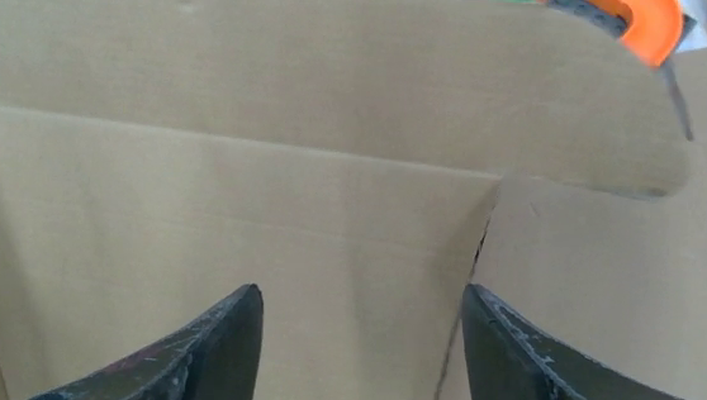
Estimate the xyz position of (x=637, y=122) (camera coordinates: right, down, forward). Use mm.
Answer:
(86, -23, 162)

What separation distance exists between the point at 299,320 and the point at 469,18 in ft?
0.465

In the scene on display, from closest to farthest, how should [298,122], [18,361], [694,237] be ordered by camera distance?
[298,122] < [18,361] < [694,237]

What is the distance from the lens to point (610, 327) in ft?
1.079

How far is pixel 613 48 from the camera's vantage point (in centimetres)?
15.4

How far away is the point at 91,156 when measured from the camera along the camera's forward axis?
234 mm

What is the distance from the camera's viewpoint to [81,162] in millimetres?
236

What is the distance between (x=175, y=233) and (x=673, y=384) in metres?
0.291

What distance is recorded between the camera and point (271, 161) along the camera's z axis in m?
0.212

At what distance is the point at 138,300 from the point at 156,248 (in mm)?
32

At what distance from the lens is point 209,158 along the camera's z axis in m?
0.219

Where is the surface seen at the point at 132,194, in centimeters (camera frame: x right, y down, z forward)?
(-9.3, -0.2, 23.5)

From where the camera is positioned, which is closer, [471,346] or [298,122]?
[471,346]

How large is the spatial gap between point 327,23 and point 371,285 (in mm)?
102

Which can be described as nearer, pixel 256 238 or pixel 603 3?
pixel 256 238

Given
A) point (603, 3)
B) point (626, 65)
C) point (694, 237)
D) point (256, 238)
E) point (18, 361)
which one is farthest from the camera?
point (603, 3)

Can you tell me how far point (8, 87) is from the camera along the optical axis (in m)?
0.229

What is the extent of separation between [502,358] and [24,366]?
0.284 metres

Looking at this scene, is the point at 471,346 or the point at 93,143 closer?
the point at 471,346

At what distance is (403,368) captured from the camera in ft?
0.762

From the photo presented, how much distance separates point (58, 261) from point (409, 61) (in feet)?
0.633

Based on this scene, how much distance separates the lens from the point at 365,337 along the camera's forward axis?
0.756 feet

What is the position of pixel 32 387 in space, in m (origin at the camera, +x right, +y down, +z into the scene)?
(-0.173, 0.101, 0.296)
